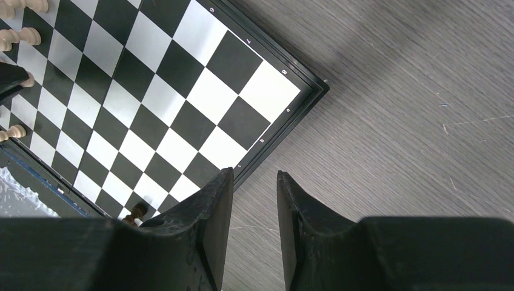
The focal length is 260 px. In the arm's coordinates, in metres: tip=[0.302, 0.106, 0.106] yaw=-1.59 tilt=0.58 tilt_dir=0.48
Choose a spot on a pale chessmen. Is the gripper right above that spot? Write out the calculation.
Pale chessmen: pixel (16, 131)
Going straight down, the gripper lands at: (281, 135)
Offset right in the picture ~ -0.326 m
Offset up in the picture ~ -0.030 m
Picture right, in the arm's axes = (cos(yaw), sin(yaw)) = (cos(-1.59), sin(-1.59)) = (-0.019, -1.000)
Picture up, in the arm's axes = (-sin(yaw), cos(yaw)) = (1.000, -0.019)
Move = offset right * picture right + offset up * picture up = -0.326 * (-0.019, -1.000) + (-0.030) * (1.000, -0.019) = (-0.024, 0.327) m
Goal = tip + move = (0.302, 0.106) + (-0.024, 0.327) = (0.278, 0.433) m
Length of the move = sqrt((-0.024)**2 + 0.327**2) = 0.328 m
Lined up (within 0.02 m)? 0.328 >= 0.02, so no
